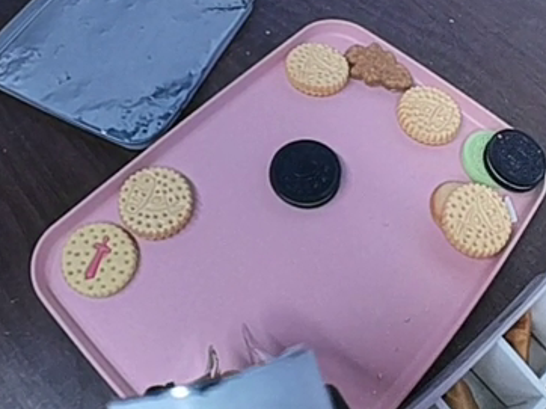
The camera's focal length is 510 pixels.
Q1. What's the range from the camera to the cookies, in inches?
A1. 12.3 inches

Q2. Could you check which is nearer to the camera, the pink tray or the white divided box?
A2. The white divided box

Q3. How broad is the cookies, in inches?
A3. 1.9 inches

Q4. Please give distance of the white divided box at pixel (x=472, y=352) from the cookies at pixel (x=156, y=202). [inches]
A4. 8.0 inches

